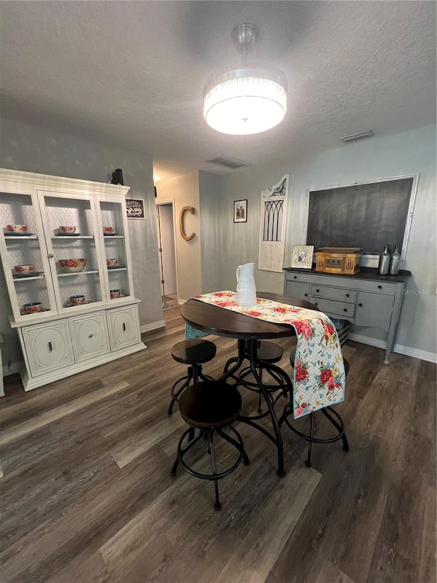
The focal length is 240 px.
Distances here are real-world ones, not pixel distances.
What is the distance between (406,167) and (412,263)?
1.03 meters

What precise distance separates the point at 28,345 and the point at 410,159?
4.24 meters

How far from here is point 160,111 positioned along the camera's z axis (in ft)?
6.58

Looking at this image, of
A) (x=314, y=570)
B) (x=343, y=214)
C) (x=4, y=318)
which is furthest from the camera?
(x=343, y=214)

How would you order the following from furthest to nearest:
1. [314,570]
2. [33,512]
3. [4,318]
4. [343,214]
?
[343,214], [4,318], [33,512], [314,570]

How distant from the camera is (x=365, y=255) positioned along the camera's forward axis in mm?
2922

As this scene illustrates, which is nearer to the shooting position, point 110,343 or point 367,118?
point 367,118

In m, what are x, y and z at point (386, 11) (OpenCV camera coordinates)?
(0.80, -1.33, 1.12)

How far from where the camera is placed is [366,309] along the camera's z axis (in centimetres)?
258

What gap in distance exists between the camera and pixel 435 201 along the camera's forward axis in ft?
7.91

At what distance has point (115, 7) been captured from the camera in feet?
3.63

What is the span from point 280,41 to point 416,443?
2.64 meters

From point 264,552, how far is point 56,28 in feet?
9.00

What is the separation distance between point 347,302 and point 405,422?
49.2 inches

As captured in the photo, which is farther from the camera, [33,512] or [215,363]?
[215,363]

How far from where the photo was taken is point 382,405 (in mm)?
1978

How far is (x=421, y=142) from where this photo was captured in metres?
2.40

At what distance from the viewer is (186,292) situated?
467 cm

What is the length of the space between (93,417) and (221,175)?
3997 millimetres

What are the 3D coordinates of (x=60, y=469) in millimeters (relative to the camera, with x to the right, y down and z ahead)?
(-976, 1101, 1459)

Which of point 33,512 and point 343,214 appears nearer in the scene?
point 33,512

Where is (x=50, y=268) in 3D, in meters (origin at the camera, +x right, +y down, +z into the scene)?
(-1.63, -0.22, 2.30)

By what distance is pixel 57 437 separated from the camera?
1688mm
